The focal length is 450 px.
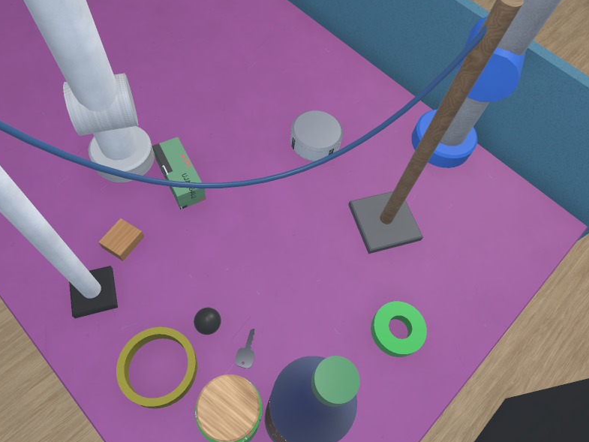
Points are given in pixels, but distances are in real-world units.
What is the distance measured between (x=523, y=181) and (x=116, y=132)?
65.1cm

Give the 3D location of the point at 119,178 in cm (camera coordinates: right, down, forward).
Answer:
(-26.4, -6.3, 68.1)

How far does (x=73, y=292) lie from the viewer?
1.945ft

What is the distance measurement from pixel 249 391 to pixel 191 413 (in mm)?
164

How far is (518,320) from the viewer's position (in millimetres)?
1402

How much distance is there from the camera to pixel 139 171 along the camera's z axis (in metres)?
0.686

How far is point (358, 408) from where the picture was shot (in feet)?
1.876

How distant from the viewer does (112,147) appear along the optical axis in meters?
0.644

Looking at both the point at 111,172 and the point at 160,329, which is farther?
the point at 160,329

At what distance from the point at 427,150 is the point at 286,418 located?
32.9cm

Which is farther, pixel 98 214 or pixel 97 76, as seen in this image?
pixel 98 214

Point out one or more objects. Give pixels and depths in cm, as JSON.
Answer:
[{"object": "key", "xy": [246, 353], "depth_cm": 58.7}, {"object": "jar", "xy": [228, 410], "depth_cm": 42.0}, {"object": "ball", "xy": [207, 320], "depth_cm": 57.2}, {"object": "block", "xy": [121, 239], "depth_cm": 62.9}]

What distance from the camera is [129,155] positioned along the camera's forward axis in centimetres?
67.3

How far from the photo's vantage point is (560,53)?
2012 mm

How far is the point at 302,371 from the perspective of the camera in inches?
14.65

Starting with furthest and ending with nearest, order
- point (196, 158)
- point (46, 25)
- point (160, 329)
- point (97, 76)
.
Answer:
point (196, 158) → point (160, 329) → point (97, 76) → point (46, 25)

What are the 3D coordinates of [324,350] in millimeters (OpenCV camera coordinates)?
(40, 172, 602)

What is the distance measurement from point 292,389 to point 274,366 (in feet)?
0.748
